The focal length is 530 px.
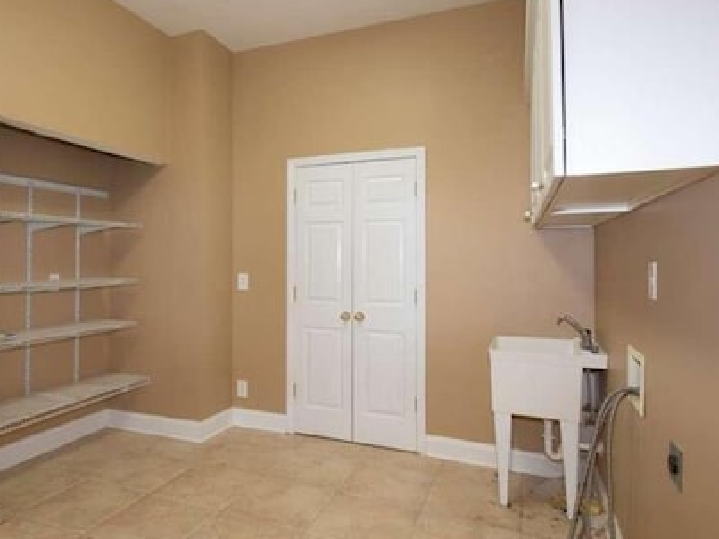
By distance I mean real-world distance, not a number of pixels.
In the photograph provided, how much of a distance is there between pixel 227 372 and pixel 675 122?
3500mm

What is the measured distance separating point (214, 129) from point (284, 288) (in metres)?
1.33

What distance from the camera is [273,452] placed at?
3642 mm

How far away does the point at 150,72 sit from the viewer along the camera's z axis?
353 centimetres

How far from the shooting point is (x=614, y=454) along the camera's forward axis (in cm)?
263

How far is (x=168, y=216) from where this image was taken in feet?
12.4

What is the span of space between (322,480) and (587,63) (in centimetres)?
270

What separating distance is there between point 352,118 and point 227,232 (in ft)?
4.29

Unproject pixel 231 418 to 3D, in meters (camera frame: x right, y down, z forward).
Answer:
(-1.03, 1.17, 4.13)

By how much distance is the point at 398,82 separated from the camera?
3710mm

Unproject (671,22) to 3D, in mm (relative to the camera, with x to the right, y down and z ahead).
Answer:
(717, -581, 1302)

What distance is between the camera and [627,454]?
2361 mm

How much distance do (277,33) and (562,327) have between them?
9.25ft

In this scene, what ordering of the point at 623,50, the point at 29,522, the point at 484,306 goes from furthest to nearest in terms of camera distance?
1. the point at 484,306
2. the point at 29,522
3. the point at 623,50

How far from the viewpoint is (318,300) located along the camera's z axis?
393cm

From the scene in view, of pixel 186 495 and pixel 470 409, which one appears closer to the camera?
pixel 186 495

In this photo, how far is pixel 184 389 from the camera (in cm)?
379

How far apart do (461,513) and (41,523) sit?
2.14 metres

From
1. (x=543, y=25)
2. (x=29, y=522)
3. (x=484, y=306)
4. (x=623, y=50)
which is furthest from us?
(x=484, y=306)

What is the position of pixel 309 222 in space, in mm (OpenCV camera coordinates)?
(-391, -361, 3924)

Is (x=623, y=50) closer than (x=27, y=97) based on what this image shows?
Yes

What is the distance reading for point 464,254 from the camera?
3.61m

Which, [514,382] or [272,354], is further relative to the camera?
[272,354]
